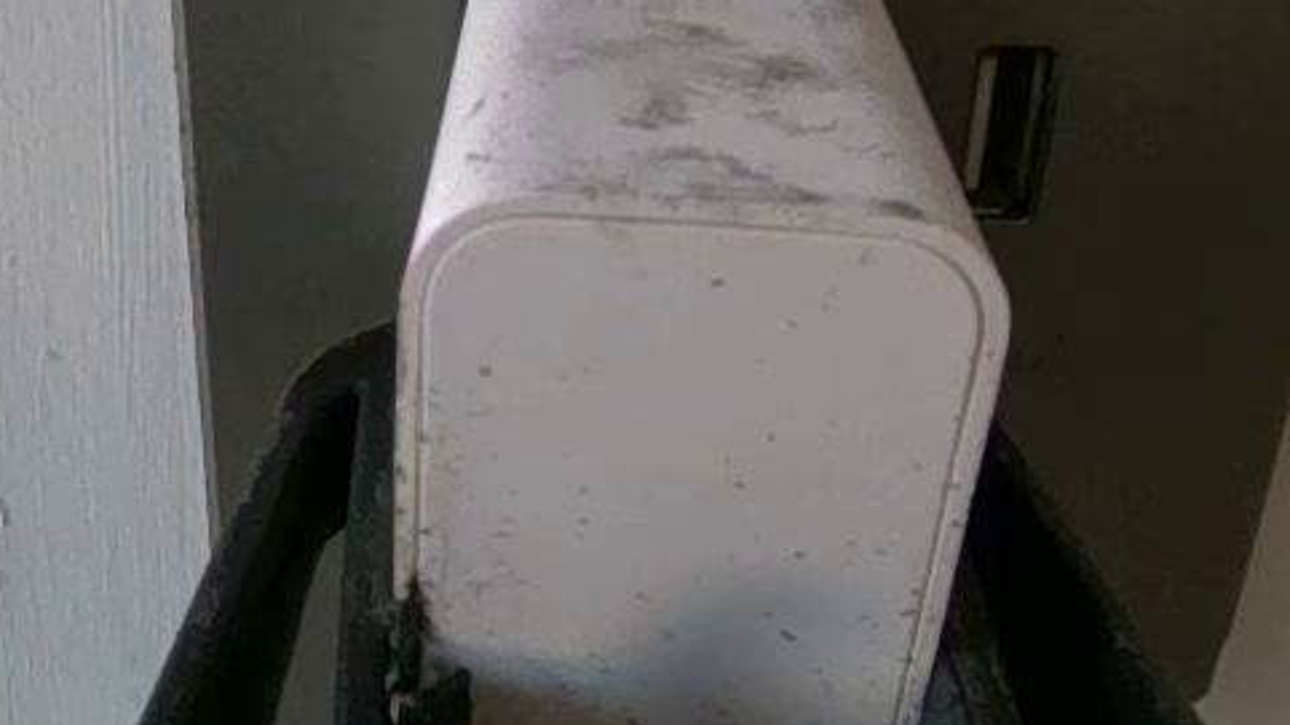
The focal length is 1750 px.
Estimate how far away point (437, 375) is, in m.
0.090
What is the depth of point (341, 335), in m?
0.137
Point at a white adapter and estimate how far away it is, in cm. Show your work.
Position in the image: (707, 317)
Opposite edges: (398, 462), (967, 499)
Apparent size = sqrt((967 - 398)**2 + (499 - 462)**2) = 570 px
Real size ~ 3.0 cm
Depth = focal length * real size / apparent size = 1750 * 3.0 / 570 = 9.2 cm
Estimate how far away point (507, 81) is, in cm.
10.0
